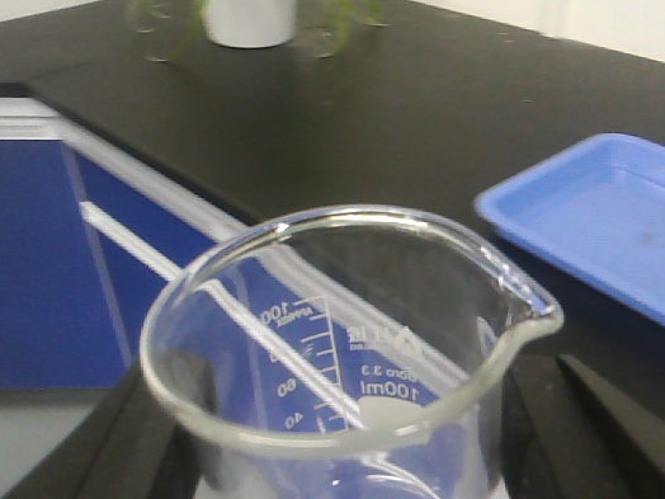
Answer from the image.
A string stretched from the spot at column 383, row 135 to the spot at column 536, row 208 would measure 23 cm.
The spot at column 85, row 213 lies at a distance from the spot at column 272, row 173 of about 49 cm.
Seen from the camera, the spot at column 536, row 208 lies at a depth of 64 cm.
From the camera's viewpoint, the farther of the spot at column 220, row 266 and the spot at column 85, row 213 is the spot at column 85, row 213.
